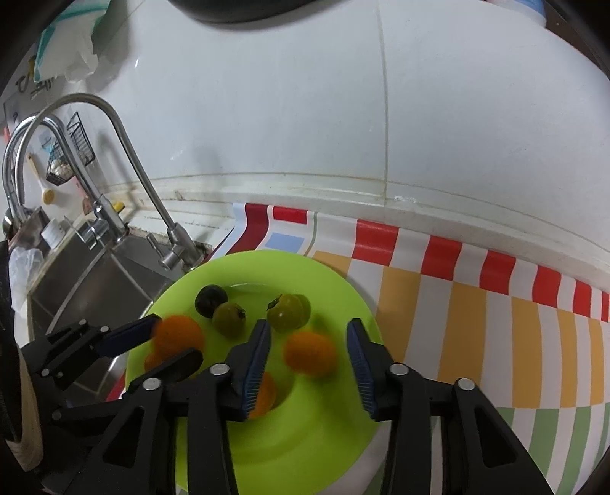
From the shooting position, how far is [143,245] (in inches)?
13.36

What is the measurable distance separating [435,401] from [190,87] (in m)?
0.33

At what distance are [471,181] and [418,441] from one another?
8.01 inches

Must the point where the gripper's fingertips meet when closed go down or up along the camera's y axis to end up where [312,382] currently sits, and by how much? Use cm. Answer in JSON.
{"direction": "down", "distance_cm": 4.7}

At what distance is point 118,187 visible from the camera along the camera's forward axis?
0.42 meters

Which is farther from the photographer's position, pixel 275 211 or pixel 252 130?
pixel 275 211

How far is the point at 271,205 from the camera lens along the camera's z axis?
0.26m

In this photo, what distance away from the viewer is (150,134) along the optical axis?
0.26m

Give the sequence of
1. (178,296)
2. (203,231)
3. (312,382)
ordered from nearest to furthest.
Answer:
1. (312,382)
2. (178,296)
3. (203,231)

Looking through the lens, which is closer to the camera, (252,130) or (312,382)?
(312,382)

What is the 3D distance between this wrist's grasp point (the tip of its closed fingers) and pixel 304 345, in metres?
0.02

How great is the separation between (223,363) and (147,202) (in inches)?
17.87

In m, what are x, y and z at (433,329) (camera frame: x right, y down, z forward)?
(0.101, 0.054, 0.165)

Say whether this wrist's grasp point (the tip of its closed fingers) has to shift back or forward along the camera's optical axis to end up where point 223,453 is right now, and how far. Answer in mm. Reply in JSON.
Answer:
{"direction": "back", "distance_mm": 87}

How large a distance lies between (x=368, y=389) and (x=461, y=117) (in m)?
0.19

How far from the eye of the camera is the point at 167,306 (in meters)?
0.20

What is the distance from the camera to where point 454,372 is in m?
0.14

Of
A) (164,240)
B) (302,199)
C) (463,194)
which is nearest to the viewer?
(463,194)

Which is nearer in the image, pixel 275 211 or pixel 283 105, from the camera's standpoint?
pixel 283 105

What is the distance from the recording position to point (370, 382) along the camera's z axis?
7.6cm

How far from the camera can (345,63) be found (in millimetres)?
133

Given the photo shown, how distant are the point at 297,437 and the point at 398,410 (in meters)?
0.10

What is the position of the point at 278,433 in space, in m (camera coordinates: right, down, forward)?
(-0.020, 0.115, 0.126)

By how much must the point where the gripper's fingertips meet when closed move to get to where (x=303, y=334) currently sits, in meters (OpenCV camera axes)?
(-0.004, 0.011, 0.019)

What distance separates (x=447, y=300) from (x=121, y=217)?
62.4 cm

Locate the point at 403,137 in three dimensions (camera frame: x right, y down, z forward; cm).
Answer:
(7.9, -10.4, 16.4)

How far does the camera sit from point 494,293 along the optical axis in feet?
0.56
